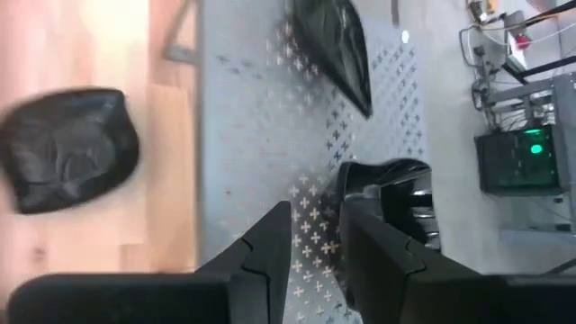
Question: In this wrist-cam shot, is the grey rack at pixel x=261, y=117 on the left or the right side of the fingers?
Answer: left

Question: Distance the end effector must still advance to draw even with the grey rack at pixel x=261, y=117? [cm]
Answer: 8.3 centimeters

